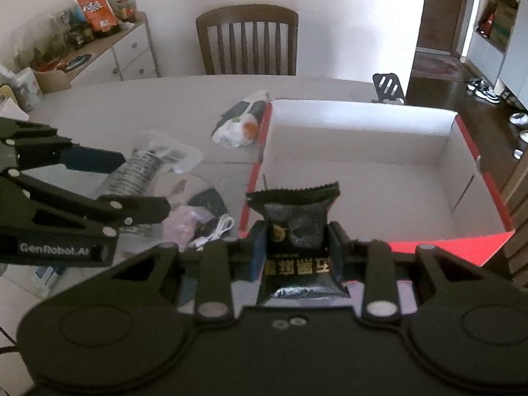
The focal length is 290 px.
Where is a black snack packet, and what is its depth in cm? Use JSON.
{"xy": [295, 271], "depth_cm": 12.3}
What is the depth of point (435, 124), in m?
0.393
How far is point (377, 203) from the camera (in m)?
0.395
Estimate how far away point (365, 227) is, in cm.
36.8
